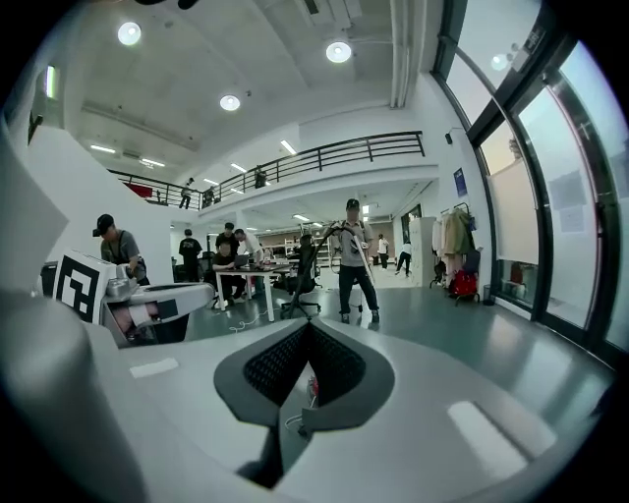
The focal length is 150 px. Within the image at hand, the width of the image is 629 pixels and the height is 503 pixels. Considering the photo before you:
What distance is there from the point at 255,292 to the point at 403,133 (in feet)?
16.591

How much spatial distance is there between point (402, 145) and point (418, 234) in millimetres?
2154

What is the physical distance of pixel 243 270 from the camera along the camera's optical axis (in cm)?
205.9

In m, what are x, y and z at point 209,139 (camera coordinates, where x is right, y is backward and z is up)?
(-3.770, -3.976, 3.844)

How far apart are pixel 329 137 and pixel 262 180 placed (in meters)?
2.324

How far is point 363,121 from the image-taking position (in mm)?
3041

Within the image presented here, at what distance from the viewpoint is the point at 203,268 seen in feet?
8.132

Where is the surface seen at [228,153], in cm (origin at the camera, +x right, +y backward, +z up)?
(-321.6, -455.2, 347.5)

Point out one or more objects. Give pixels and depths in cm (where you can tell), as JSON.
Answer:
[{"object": "railed balcony", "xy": [334, 152], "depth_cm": 329.6}, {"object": "desk", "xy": [252, 271], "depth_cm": 194.7}, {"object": "office chair", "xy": [301, 280]}]

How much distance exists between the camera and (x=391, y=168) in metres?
2.653

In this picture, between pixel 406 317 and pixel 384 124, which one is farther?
pixel 384 124

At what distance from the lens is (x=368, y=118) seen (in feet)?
9.818

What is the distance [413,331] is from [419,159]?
10.285ft

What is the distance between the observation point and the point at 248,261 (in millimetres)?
2275

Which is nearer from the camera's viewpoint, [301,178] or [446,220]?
[446,220]

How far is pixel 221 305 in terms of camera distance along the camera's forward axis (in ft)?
7.204

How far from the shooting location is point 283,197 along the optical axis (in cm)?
354.9

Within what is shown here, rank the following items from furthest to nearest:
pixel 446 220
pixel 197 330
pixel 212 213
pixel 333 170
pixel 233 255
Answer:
1. pixel 212 213
2. pixel 333 170
3. pixel 233 255
4. pixel 446 220
5. pixel 197 330
